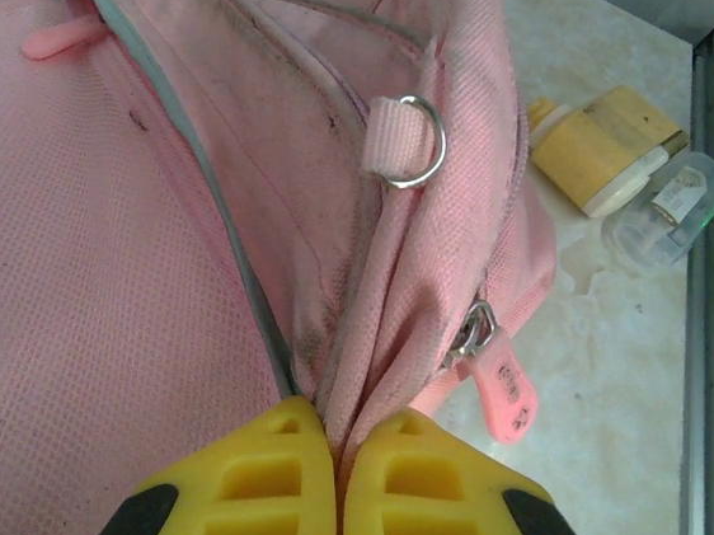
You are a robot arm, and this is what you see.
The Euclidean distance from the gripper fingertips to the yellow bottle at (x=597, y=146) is 0.28 m.
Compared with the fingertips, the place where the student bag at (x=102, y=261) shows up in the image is higher.
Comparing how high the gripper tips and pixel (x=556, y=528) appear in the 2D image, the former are higher.
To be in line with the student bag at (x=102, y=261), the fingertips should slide 0.09 m left.
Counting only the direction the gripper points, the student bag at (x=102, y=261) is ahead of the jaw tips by 0.09 m.
